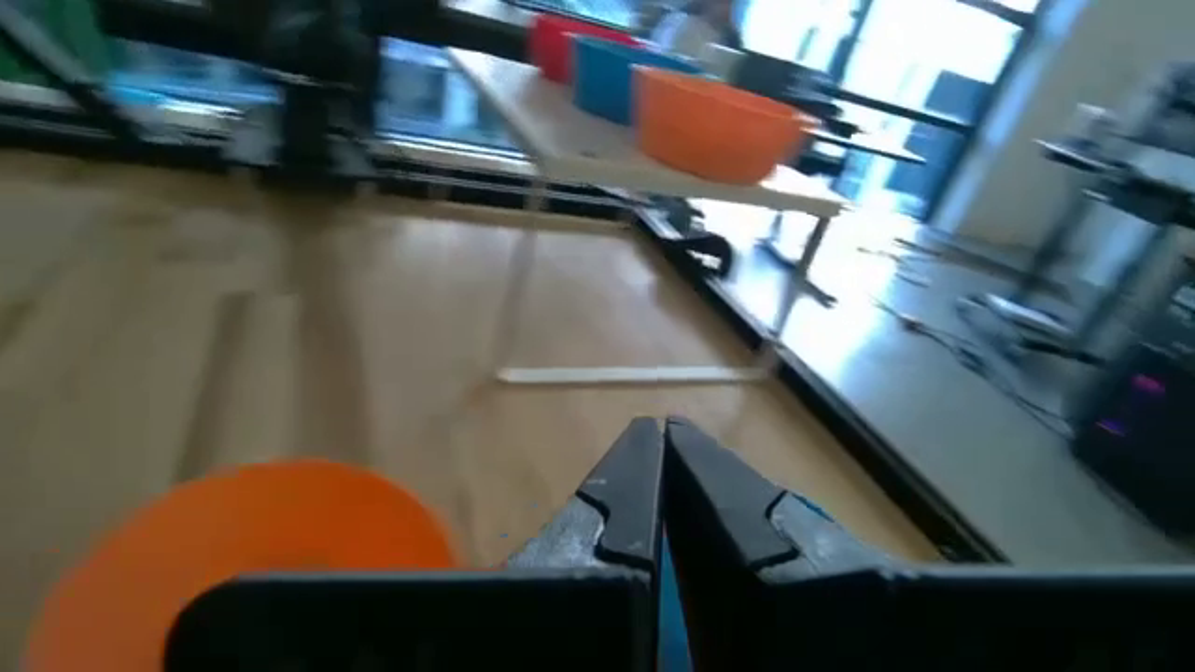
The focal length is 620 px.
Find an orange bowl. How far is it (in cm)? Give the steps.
Location: (719, 133)
Edge pixels: (637, 105), (790, 156)
Size in pixels = √((790 − 637)² + (156 − 105)²) = 161 px
True size ≈ 10.2 cm
Distance from the camera = focal length × true size ÷ size in pixels = 620 × 10.2 ÷ 161 = 39.3 cm
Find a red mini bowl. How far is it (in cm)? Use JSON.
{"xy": [549, 55], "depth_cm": 55.3}
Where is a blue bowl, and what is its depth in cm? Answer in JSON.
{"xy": [604, 58], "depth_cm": 44.6}
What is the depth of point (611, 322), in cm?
51.8
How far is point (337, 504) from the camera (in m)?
0.246
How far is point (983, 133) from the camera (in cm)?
412.6
